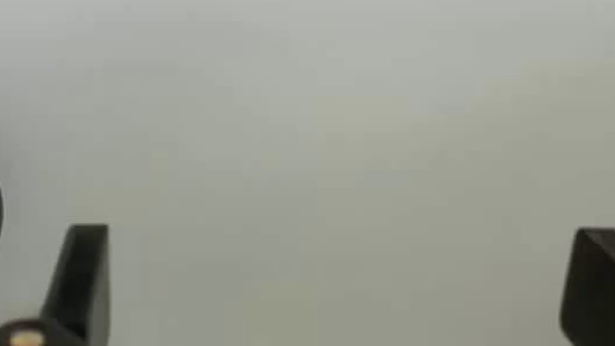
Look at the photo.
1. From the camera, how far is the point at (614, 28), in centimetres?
54.9 centimetres
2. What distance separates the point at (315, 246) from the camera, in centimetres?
57.0 centimetres
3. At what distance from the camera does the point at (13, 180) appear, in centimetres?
51.4 centimetres
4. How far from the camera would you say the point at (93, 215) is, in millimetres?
532 millimetres
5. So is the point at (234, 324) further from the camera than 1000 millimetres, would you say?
No
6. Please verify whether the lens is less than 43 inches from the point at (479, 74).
Yes
